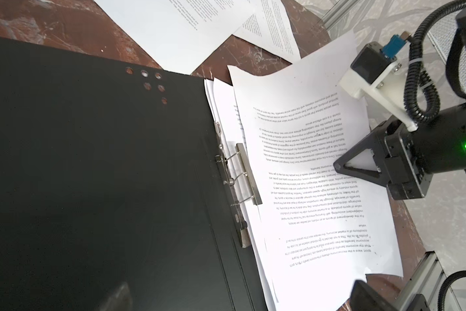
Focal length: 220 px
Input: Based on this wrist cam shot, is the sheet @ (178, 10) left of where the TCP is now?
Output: Yes
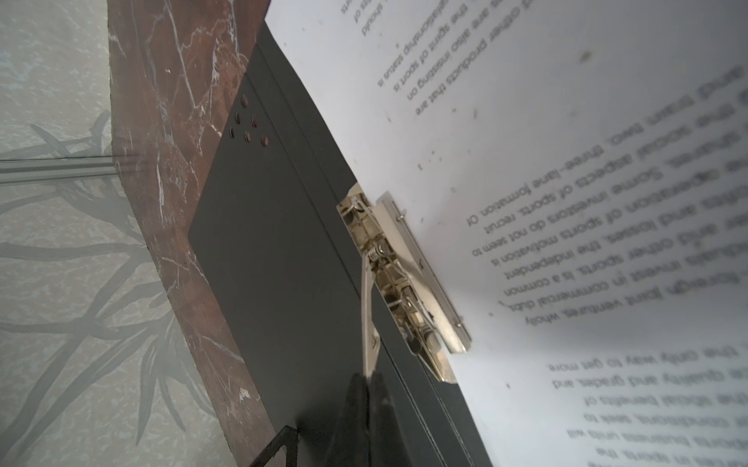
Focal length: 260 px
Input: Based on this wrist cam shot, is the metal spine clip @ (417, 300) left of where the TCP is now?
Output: No
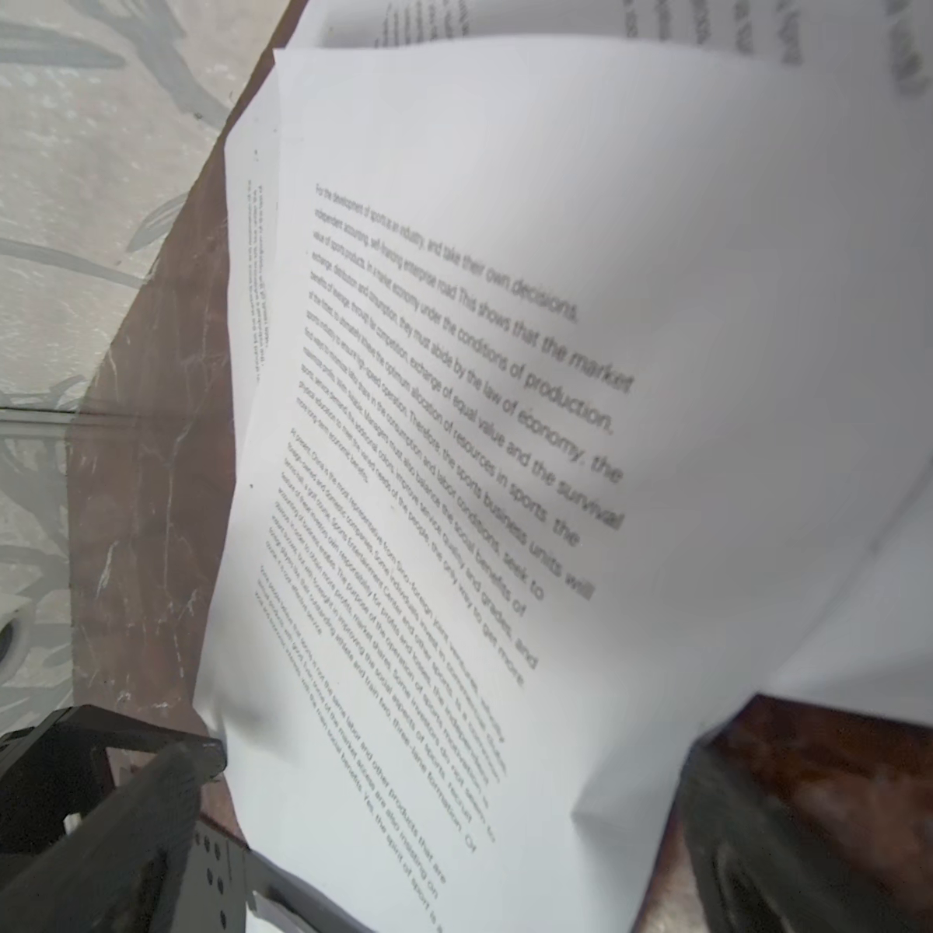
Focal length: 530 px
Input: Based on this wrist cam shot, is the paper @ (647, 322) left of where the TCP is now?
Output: No
